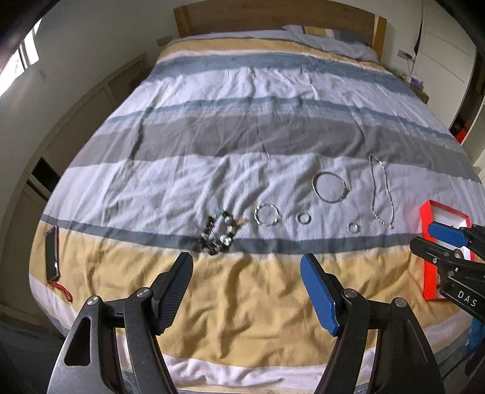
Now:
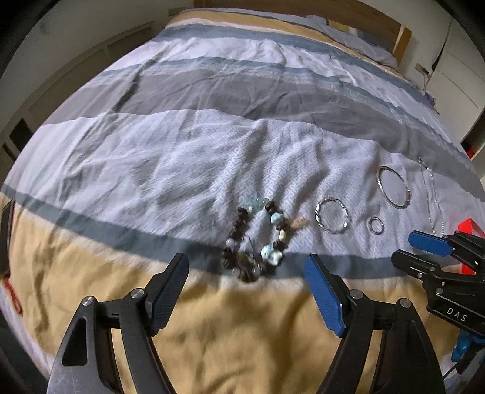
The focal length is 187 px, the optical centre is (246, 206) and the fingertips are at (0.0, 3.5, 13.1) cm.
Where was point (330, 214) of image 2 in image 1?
[265, 214]
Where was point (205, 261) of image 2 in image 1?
[191, 245]
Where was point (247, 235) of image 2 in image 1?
[212, 230]
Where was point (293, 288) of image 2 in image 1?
[237, 257]
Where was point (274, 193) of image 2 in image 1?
[228, 206]
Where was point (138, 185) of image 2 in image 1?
[155, 209]
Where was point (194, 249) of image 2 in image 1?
[185, 239]
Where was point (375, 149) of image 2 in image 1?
[313, 161]
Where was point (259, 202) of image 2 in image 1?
[220, 211]
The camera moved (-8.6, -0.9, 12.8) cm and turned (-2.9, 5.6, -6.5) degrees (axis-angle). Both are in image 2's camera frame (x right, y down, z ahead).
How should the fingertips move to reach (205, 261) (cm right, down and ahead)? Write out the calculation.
Same point in image 1: (191, 245)
Lens distortion: too large to triangulate
Depth: about 14.5 cm
Right of the camera: about -3.4 cm
Down from the camera: about 4.5 cm
From the fingertips = (right, down, depth) - fingertips = (-3.4, 4.5, 14.5) - (0.0, 3.5, 13.1) = (-3.4, 1.0, 1.4) cm
Would closing now pinch that exact spot? maybe
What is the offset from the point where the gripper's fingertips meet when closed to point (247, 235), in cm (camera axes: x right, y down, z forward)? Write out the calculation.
Same point in image 1: (212, 230)
Lens distortion: small
Without the rotation = (212, 230) rotated by (2.9, -5.6, 6.5) degrees = (191, 216)
Disparity in x = 191 - 247 = -56 px
Pixels from centre = 191 - 246 = -55 px
Depth = (focal length * move right - pixels from centre * move ahead) / disparity = (187 * (-8.6) - (-55) * 12.8) / (-56) = (-1608.2 - (-704)) / (-56) = -904.2 / (-56) = 16.1 cm
Right of the camera = (x - centre x) * depth / focal length = (247 - 246) * 16.1 / 187 = 0.1 cm
Down from the camera = (y - centre y) * depth / focal length = (235 - 206) * 16.1 / 187 = 2.5 cm
From the fingertips = (right, down, depth) - fingertips = (0.1, 2.5, 16.1) - (0.0, 3.5, 13.1) = (0.1, -1.0, 3.0) cm
Would closing now pinch that exact spot? no
